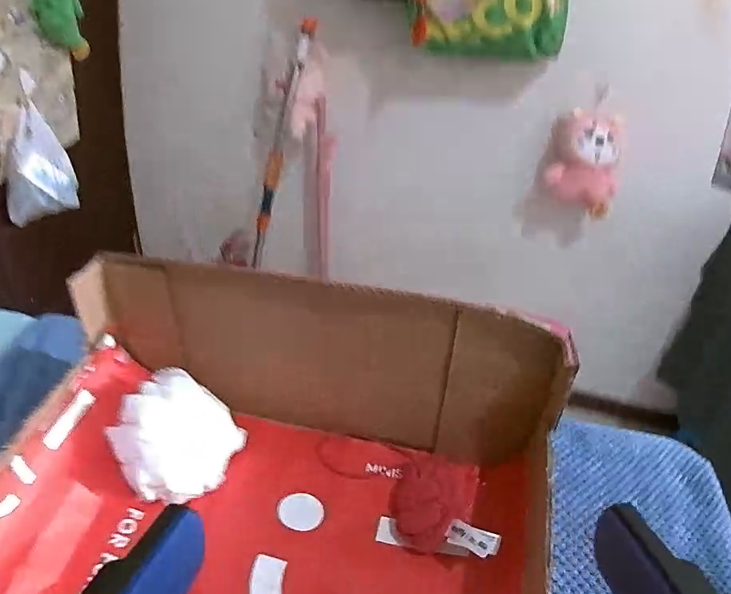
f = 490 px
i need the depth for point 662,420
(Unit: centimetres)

134.3

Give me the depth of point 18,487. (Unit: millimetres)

271

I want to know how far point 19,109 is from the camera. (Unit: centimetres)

97.1

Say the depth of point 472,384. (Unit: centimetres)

31.8

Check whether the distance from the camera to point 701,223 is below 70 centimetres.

no

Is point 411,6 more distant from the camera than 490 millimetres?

yes

